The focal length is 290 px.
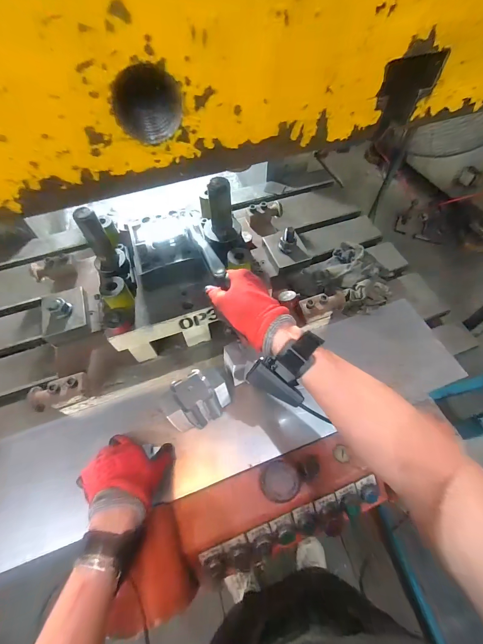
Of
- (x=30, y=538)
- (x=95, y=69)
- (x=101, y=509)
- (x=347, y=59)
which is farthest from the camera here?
(x=30, y=538)

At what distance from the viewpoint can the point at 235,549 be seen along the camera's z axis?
1.507ft

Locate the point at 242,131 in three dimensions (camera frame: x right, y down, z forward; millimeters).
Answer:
(0, -104, 156)

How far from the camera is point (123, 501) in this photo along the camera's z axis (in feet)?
1.203

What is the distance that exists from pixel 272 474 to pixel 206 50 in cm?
49.9

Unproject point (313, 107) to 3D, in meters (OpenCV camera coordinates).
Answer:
(0.040, -0.119, 0.160)

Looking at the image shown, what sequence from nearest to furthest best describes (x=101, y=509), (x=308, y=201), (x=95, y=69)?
(x=95, y=69) → (x=101, y=509) → (x=308, y=201)

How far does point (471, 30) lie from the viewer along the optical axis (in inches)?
6.14

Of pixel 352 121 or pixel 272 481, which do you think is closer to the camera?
pixel 352 121

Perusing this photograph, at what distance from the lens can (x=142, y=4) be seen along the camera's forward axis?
0.350 feet

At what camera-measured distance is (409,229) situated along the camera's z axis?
2.007 meters

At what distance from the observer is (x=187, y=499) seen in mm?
462

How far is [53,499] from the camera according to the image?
0.538 meters

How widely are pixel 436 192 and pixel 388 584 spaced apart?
2377 mm

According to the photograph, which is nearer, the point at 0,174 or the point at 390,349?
the point at 0,174

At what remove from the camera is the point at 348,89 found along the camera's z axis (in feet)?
0.520

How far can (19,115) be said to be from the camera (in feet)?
0.392

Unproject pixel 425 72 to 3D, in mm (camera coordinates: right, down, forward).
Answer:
(109, -148, 171)

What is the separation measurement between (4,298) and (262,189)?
812 millimetres

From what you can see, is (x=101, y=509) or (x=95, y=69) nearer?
(x=95, y=69)

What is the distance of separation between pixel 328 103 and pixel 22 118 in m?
0.151

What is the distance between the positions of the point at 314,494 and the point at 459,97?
52.6 cm

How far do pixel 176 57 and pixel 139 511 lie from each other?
450 mm
